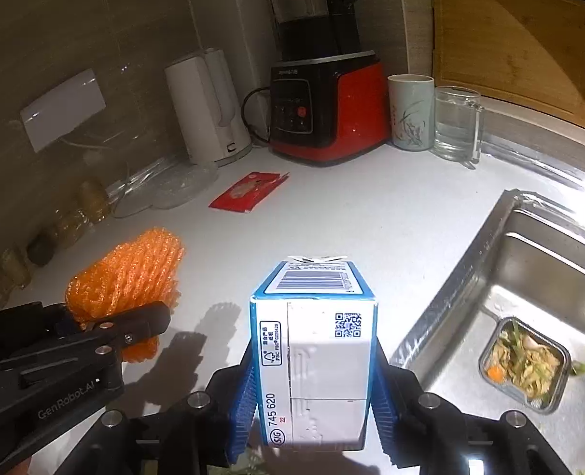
Any idea how far the milk carton at (314,353) is from the spot at (434,224)? Report lengths in centimeters.
That's roughly 30.7 cm.

Any idea how far the spot at (240,335) is from the spot at (412,232)? Report lengths in centimeters.
That's roughly 22.8 cm.

Any idea how far the spot at (379,235) is from the spot at (435,301)? Report lengths in centimeters.
That's roughly 11.5 cm.

Any idea how far the spot at (384,463) is from the spot at (318,411)? Report lengths in centimeters.
That's roughly 13.1 cm.

In terms of distance from the camera, by what margin does the spot at (240,335) exceed the milk carton at (314,353)? Report lengths in centimeters.
Roughly 18.5 cm.

Can you tell if the spot at (435,301) is more than 10 cm away from the camera? Write 1 for yes and 0 for no.
1

